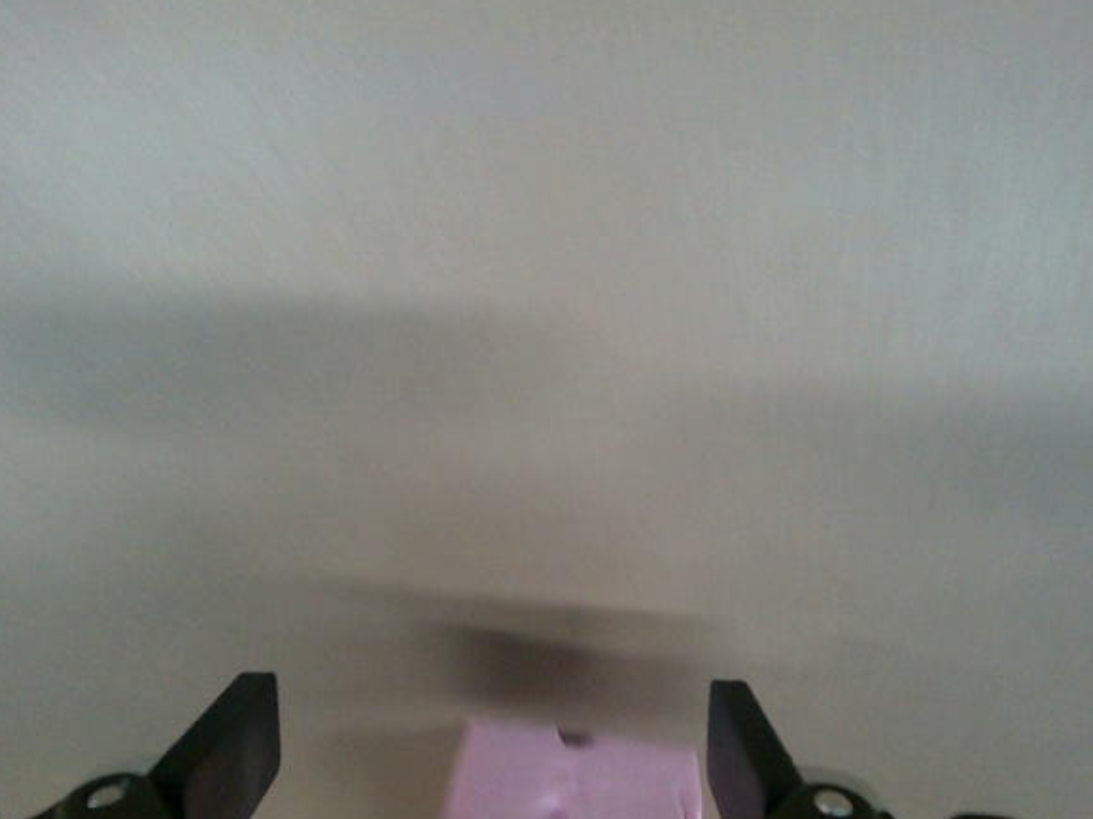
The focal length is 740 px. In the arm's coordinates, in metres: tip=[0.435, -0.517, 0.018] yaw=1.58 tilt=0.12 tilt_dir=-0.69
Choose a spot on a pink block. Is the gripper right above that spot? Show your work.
Pink block: pixel (545, 812)
Going straight down, the gripper lands at: (510, 658)
Gap right in the image ~ 0.011 m
Gap up in the image ~ -0.022 m
Image right, in the arm's axes = (cos(yaw), sin(yaw)) = (cos(1.58), sin(1.58)) = (-0.009, 1.000)
Image up, in the arm's axes = (-sin(yaw), cos(yaw)) = (-1.000, -0.009)
Move = gap right * image right + gap up * image up = 0.011 * (-0.009, 1.000) + (-0.022) * (-1.000, -0.009) = (0.022, 0.011) m
Goal = tip + move = (0.435, -0.517) + (0.022, 0.011) = (0.457, -0.506) m
Length of the move = sqrt(0.022**2 + 0.011**2) = 0.025 m
Lined up (within 0.02 m)? 0.025 >= 0.02, so no
